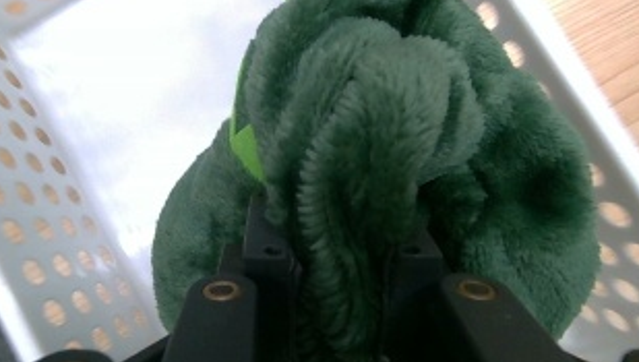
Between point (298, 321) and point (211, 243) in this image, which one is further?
point (211, 243)

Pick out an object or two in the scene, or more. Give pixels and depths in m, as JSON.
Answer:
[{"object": "green cloth", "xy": [377, 123], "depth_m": 0.077}]

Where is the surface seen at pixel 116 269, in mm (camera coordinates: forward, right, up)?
(178, -84, -37)

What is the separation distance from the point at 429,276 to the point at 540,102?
0.143ft

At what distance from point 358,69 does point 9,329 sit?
114 mm

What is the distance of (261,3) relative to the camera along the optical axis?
0.201 m

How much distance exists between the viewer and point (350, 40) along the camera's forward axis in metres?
0.081

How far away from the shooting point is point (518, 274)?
9.2 cm

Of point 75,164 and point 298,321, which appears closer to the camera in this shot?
point 298,321

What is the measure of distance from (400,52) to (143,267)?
0.154 metres

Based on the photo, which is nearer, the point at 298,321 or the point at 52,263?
the point at 298,321

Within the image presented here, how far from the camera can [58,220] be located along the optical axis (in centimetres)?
15.7

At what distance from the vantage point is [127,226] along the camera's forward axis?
7.49 inches

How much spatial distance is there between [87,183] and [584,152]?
0.181m

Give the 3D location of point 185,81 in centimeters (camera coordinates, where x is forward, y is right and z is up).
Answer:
(19.7, -6.0, 4.4)

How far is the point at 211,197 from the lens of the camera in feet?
0.363

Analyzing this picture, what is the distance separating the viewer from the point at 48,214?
15.2 centimetres

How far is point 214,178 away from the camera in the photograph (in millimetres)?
112
